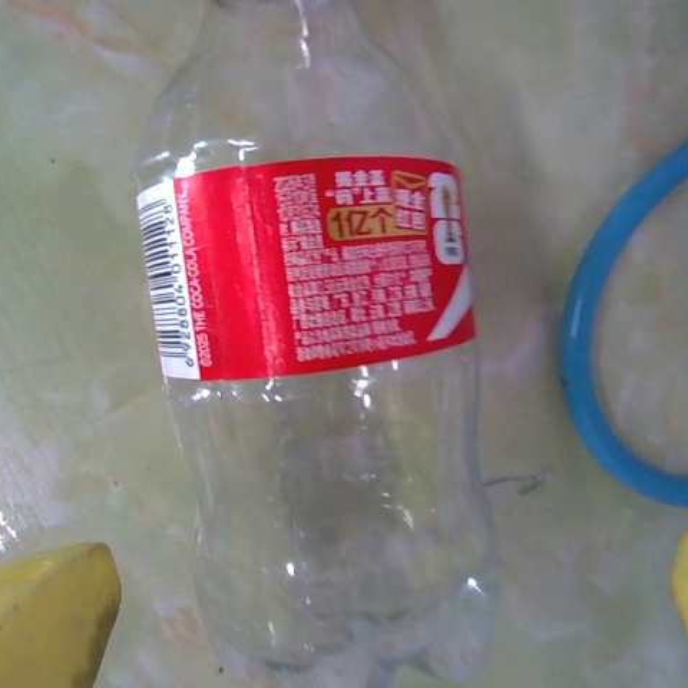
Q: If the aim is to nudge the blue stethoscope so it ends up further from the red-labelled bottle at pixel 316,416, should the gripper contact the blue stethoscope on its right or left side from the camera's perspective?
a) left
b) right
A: a) left
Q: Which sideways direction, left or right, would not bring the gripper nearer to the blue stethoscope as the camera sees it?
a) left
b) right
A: a) left
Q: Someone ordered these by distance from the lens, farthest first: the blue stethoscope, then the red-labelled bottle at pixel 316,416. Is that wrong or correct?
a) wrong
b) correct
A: b) correct
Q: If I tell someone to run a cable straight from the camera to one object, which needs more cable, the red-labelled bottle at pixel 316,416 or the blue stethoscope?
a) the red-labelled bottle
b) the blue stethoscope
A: b) the blue stethoscope
